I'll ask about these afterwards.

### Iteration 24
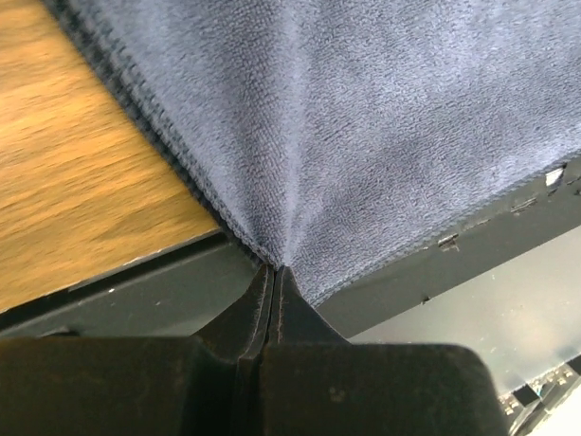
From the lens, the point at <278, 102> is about 13 centimetres away.

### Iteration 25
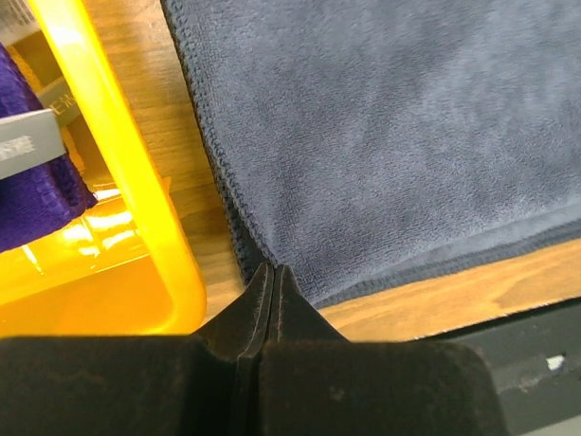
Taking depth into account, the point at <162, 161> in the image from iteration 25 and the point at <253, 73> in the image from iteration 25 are 6 centimetres apart.
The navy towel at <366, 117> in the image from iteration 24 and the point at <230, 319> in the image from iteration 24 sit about 10 centimetres from each other.
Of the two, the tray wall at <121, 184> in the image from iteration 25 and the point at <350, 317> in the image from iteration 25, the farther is the point at <350, 317> in the image from iteration 25.
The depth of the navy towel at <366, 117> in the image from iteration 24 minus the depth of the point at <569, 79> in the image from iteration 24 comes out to -3 centimetres.
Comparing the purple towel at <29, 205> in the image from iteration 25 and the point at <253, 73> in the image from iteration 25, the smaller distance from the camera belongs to the purple towel at <29, 205> in the image from iteration 25.
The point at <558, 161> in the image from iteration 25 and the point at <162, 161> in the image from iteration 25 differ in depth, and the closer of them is the point at <162, 161> in the image from iteration 25.
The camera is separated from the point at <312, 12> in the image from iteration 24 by 12 centimetres.
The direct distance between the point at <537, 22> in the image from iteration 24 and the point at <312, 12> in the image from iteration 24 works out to 10 centimetres.
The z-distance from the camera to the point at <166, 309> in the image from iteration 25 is 15 centimetres.
